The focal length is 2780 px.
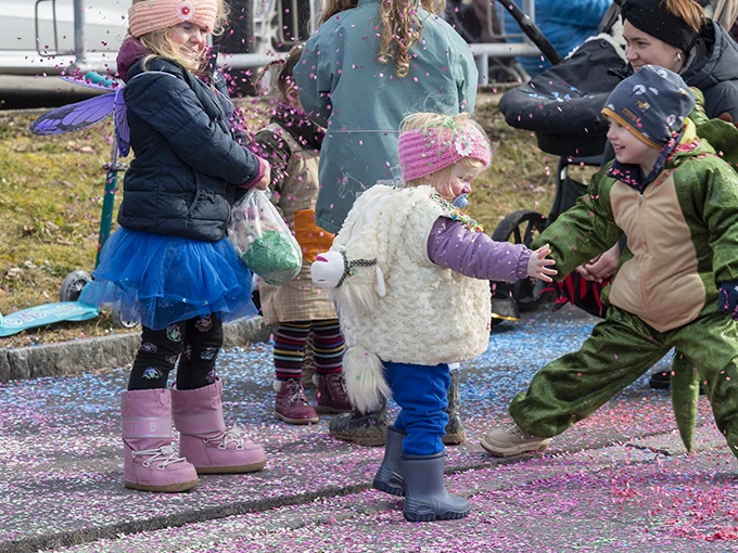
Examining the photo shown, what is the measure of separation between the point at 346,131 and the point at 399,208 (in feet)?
4.50

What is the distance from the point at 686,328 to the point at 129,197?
1898 millimetres

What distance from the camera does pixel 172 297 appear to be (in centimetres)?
906

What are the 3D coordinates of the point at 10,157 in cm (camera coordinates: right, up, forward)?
(-204, 68, 1586)

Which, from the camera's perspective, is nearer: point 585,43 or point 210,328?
point 210,328

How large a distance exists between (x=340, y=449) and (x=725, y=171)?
6.07ft

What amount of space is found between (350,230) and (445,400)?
61cm

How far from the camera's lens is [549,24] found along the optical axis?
16418 mm

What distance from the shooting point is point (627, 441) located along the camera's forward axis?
33.3 feet

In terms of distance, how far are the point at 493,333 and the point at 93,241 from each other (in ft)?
7.61

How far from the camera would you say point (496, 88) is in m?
19.9

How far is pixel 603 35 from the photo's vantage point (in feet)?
41.5

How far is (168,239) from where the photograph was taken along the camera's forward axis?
9.14 metres

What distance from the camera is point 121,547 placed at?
8300 millimetres

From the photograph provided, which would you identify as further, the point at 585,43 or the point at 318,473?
the point at 585,43

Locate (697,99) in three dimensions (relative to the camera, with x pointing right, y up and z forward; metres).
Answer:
(1.19, 0.64, 10.03)

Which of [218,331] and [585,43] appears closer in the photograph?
[218,331]

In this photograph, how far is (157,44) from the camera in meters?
9.25

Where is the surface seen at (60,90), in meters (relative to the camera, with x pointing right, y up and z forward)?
(-2.14, 1.29, 19.35)

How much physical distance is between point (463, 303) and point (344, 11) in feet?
5.90

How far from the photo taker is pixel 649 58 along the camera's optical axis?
10.4m
